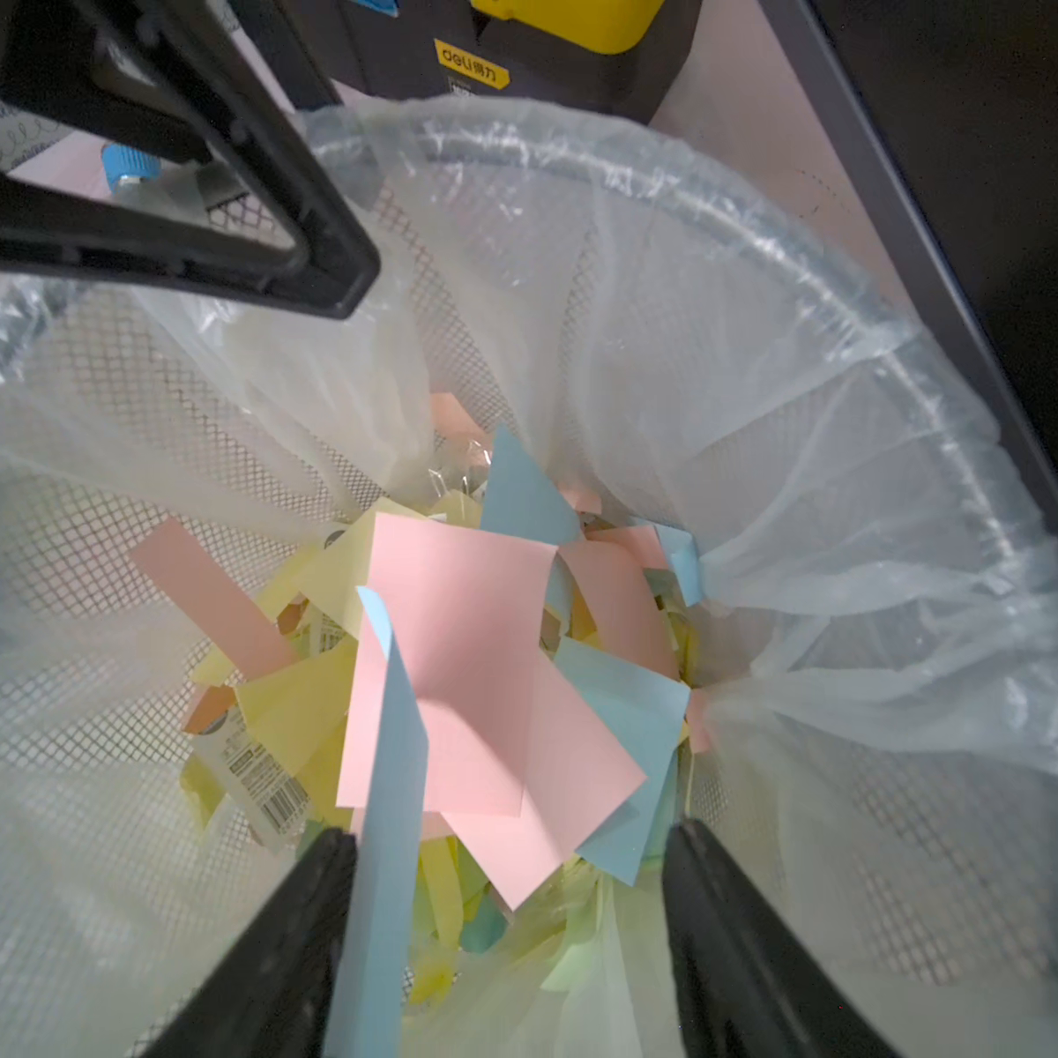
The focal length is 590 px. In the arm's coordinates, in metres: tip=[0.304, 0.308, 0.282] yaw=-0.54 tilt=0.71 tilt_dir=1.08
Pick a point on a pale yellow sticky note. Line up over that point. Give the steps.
Pale yellow sticky note: pixel (333, 575)
Going straight down, the gripper lands at: (520, 780)
Error right in the image ≈ -0.076 m
Error up in the image ≈ 0.062 m
Image right, in the arm's axes = (cos(yaw), sin(yaw)) = (cos(-0.54), sin(-0.54)) = (0.858, -0.514)
Image up, in the arm's axes = (-sin(yaw), cos(yaw)) = (0.514, 0.858)
Move = error right * image right + error up * image up = -0.076 * (0.858, -0.514) + 0.062 * (0.514, 0.858) = (-0.033, 0.092) m
New position = tip + move = (0.304, 0.308) + (-0.033, 0.092) = (0.271, 0.400) m
Distance to move = sqrt((-0.033)^2 + 0.092^2) = 0.098 m
Lined up already (within 0.02 m)? 0.098 >= 0.02, so no
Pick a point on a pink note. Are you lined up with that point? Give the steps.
Pink note: pixel (169, 556)
Going straight down, the gripper lands at: (520, 780)
Error right in the image ≈ -0.110 m
Error up in the image ≈ 0.059 m
Image right, in the arm's axes = (cos(yaw), sin(yaw)) = (cos(-0.54), sin(-0.54)) = (0.858, -0.514)
Image up, in the arm's axes = (-sin(yaw), cos(yaw)) = (0.514, 0.858)
Move = error right * image right + error up * image up = -0.110 * (0.858, -0.514) + 0.059 * (0.514, 0.858) = (-0.064, 0.107) m
New position = tip + move = (0.304, 0.308) + (-0.064, 0.107) = (0.240, 0.415) m
Distance to move = sqrt((-0.064)^2 + 0.107^2) = 0.125 m
Lined up (within 0.02 m)? 0.125 >= 0.02, so no
